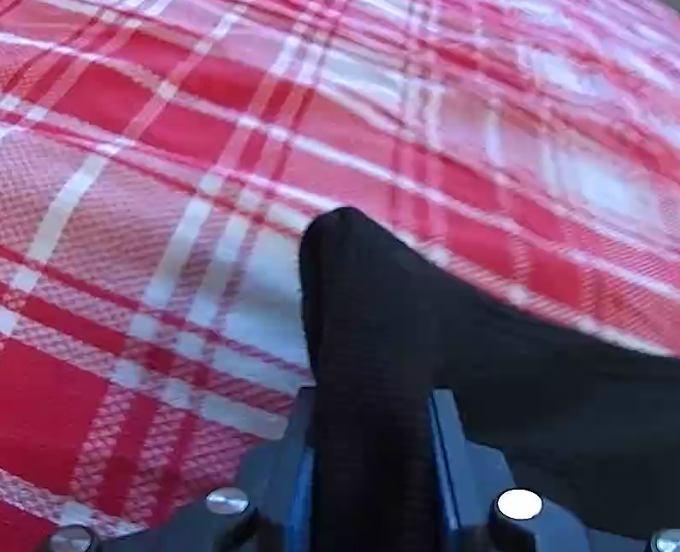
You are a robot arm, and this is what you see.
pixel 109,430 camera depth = 4.6 inches
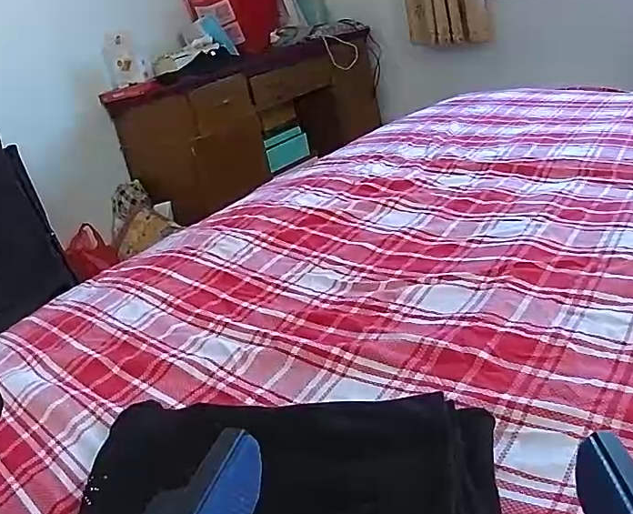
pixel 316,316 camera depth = 22.4 inches
